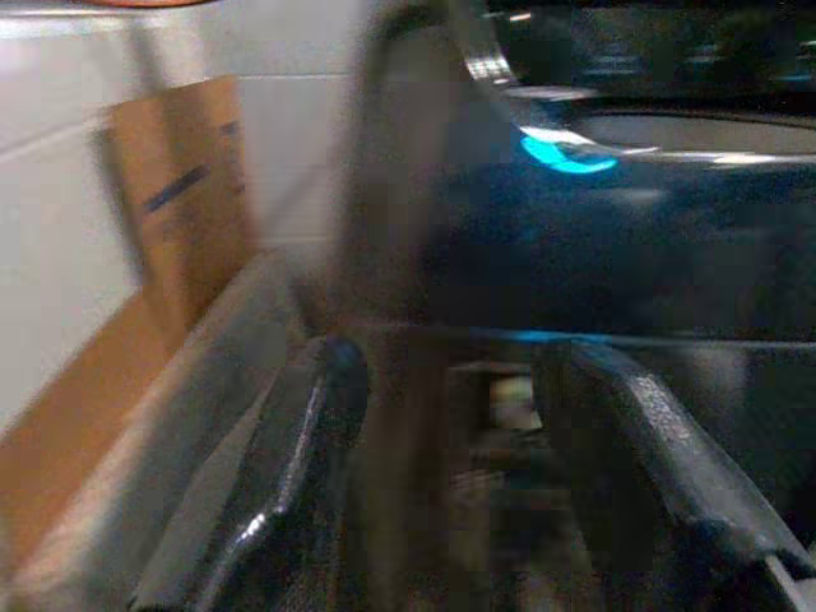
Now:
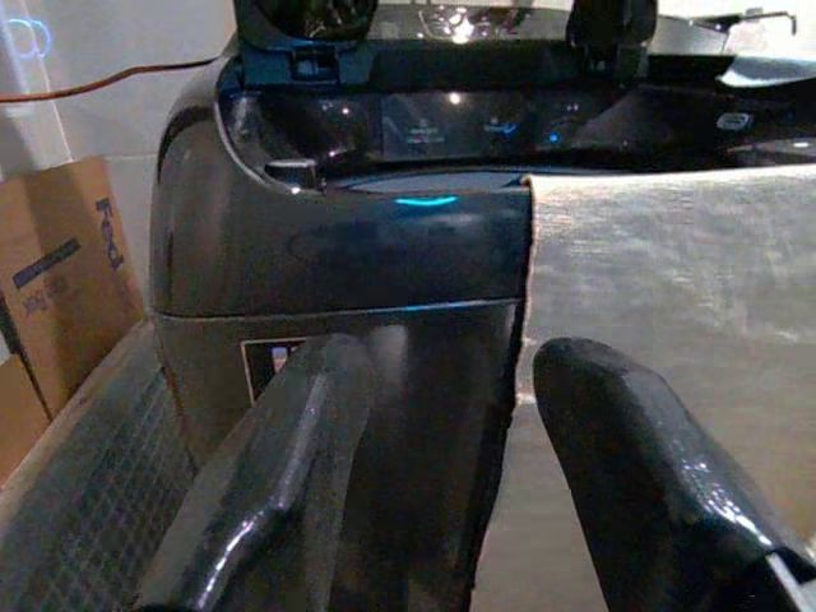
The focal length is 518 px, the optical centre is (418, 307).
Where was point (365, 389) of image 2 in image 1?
on the gripper
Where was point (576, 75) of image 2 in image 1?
out of view
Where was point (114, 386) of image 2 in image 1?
[232, 325]
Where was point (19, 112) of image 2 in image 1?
[155, 23]
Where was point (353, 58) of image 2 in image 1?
out of view
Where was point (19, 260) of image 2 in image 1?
[151, 185]
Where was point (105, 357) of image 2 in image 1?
[223, 290]
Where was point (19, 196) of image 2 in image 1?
[155, 116]
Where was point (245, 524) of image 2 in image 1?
on the gripper
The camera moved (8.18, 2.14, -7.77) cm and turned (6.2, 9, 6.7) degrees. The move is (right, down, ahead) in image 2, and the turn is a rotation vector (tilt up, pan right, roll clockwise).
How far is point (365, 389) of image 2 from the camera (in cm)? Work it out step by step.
Same point in image 1: it moves with the camera, so can't triangulate
Depth by eye ≈ 10.1 cm
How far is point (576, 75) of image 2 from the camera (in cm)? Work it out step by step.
Same point in image 1: out of view, so can't triangulate
Depth by eye ≈ 67.4 cm
